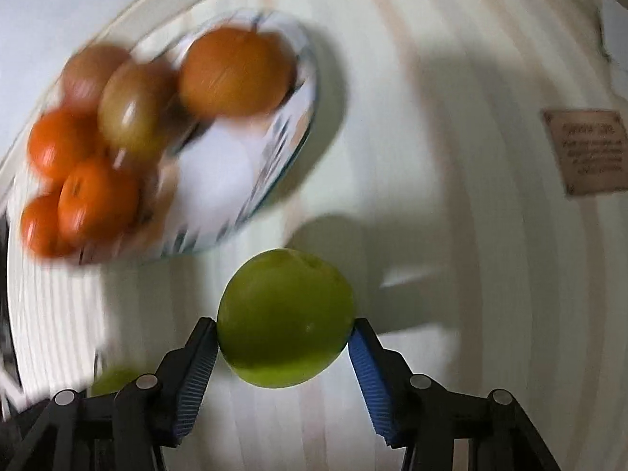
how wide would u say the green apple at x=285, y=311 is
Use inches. 2.0 in.
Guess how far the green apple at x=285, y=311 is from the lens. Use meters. 0.097 m.
